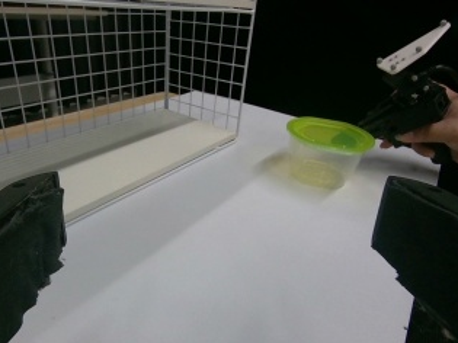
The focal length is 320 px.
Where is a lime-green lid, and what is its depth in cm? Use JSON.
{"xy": [335, 135], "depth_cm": 40.2}
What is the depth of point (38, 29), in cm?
47.1
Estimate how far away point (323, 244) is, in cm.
29.9
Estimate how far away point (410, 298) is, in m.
0.25
